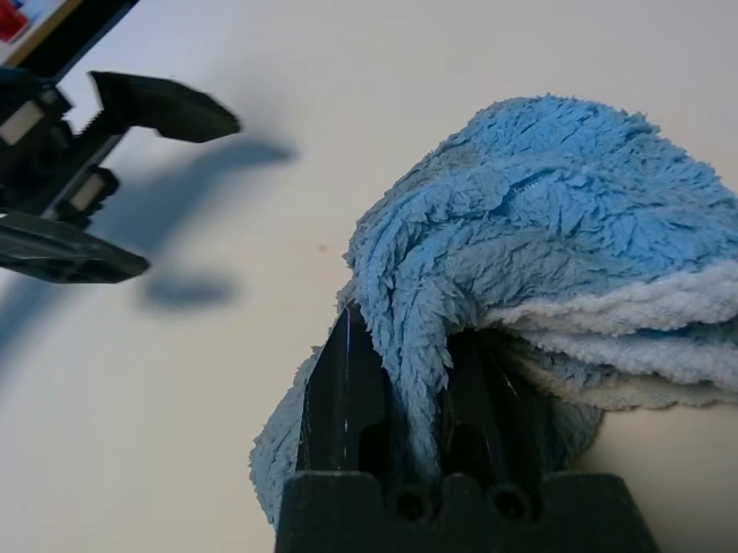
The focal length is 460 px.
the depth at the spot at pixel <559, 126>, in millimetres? 101
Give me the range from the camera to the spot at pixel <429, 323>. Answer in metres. 0.087
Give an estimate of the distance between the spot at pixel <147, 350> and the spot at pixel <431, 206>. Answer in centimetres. 18.0
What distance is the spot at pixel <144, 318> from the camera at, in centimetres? 23.4
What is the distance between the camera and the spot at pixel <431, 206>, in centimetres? 9.6
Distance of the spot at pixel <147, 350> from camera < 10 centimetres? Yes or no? no
